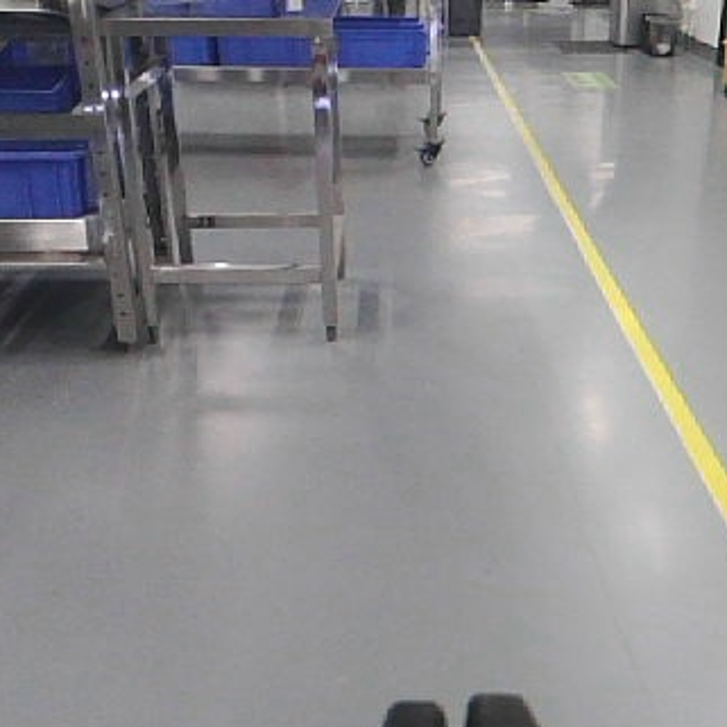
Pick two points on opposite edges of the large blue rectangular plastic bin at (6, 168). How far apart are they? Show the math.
Actual size: about 18.1 cm
Opposite edges: (6, 141), (6, 218)
Size in pixels = 218 - 141 = 77 px
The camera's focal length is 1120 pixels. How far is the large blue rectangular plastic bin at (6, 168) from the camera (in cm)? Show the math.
Distance = focal length * actual size / size in pixels = 1120 * 18.1 / 77 = 263.3 cm
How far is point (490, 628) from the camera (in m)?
1.765
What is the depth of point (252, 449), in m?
2.344
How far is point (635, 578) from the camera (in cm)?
190.2
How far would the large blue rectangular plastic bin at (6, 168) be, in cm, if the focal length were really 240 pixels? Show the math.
Distance = focal length * actual size / size in pixels = 240 * 18.1 / 77 = 56.4 cm
